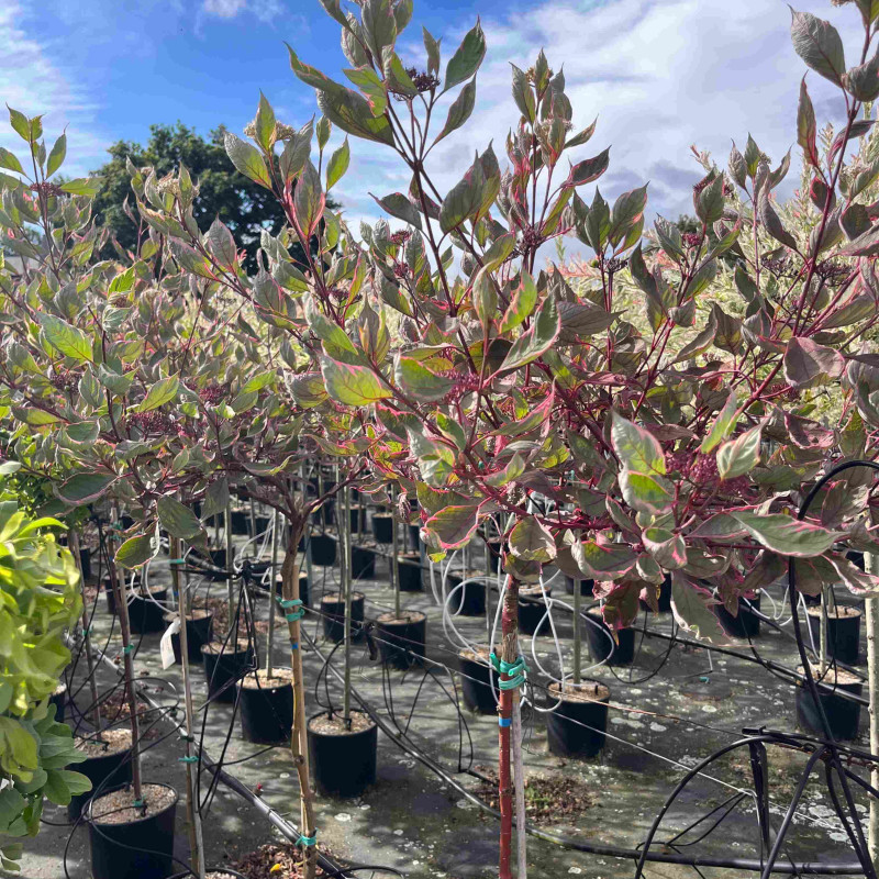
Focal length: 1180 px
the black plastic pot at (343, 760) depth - 4.64 m
